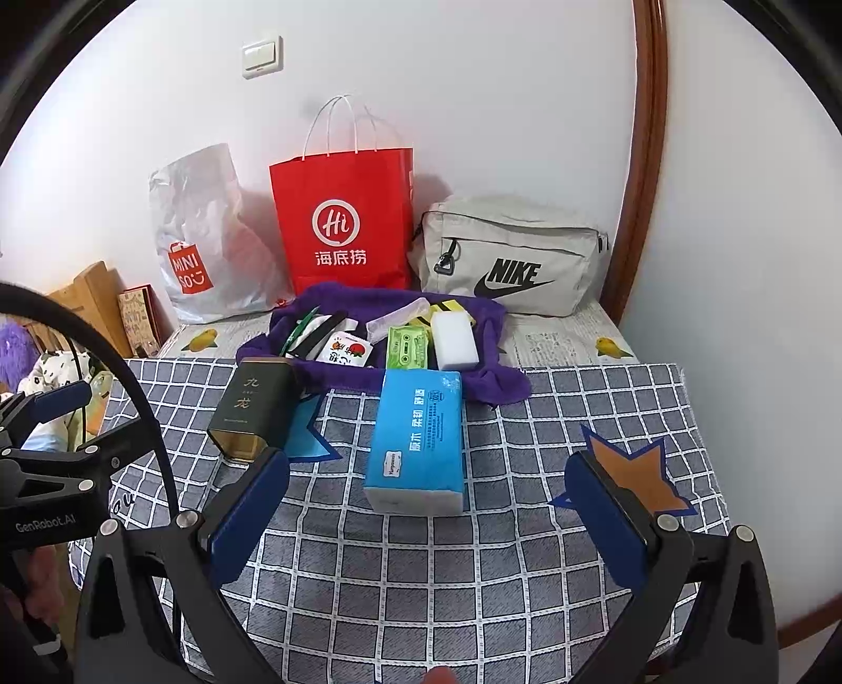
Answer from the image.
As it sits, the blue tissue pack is 5.8cm tall.
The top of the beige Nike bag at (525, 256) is 17.6cm above the table.
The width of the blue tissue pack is 8.5cm.
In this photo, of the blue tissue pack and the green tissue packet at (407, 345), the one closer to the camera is the blue tissue pack.
